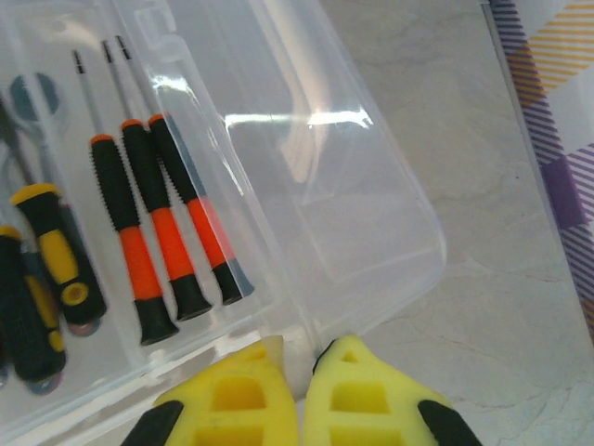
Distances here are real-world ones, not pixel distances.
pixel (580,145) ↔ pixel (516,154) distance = 9.9 centimetres.
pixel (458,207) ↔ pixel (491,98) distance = 15.9 centimetres.
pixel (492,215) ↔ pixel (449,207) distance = 5.2 centimetres.
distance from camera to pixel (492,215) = 37.9 centimetres.
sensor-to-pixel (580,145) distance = 43.8 centimetres.
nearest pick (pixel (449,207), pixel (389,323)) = Pixel (389,323).
